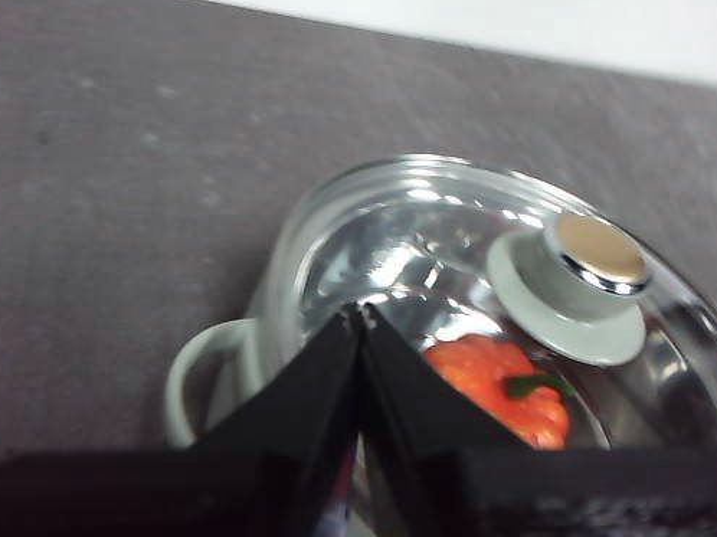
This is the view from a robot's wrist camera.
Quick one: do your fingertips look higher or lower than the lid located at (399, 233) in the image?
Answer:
lower
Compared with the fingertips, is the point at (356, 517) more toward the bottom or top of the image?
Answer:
bottom
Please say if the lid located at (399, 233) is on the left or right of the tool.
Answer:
right
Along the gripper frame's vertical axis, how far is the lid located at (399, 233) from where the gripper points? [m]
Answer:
0.076 meters down
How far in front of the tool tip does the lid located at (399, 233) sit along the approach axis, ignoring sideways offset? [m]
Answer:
0.215 meters
